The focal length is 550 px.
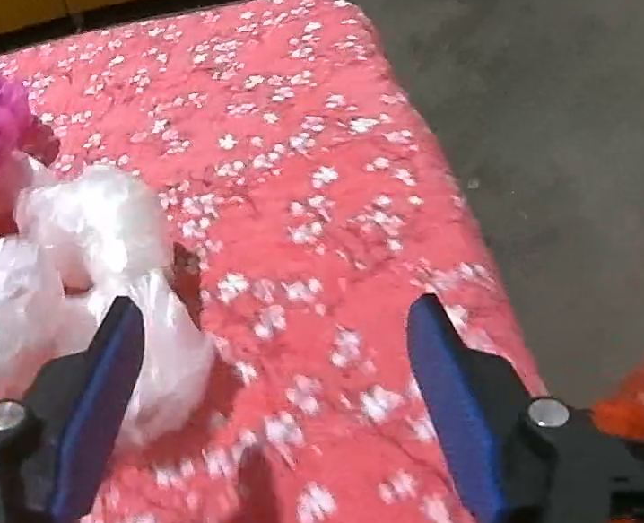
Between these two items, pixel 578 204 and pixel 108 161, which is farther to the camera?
pixel 578 204

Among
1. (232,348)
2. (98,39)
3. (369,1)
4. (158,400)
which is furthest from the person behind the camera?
(369,1)

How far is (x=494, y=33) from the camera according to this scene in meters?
1.228

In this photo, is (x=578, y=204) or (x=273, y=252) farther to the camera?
(x=578, y=204)

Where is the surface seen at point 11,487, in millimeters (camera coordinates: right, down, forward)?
(-40, 32, 61)

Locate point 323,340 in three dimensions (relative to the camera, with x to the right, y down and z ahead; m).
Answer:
(0.001, 0.027, 0.189)

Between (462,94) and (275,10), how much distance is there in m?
0.830

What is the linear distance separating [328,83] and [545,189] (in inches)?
28.80

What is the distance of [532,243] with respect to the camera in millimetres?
837

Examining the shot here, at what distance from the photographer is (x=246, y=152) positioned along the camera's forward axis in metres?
0.255

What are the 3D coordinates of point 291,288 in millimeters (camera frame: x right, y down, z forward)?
(-11, 10, 204)

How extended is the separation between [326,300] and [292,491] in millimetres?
71

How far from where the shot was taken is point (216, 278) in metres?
0.209

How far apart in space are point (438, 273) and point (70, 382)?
14.6 centimetres

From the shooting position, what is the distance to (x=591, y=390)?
67.3cm

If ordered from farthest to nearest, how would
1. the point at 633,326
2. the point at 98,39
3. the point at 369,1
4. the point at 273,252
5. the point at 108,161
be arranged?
1. the point at 369,1
2. the point at 633,326
3. the point at 98,39
4. the point at 108,161
5. the point at 273,252

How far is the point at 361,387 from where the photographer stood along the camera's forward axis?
0.578 feet

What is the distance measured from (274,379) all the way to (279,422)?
0.016 metres

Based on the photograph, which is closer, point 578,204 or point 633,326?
point 633,326

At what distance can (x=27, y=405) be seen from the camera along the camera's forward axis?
0.241ft

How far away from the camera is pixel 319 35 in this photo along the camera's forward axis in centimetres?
32.0

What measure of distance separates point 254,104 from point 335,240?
0.105 m

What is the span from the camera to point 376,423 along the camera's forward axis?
168 mm
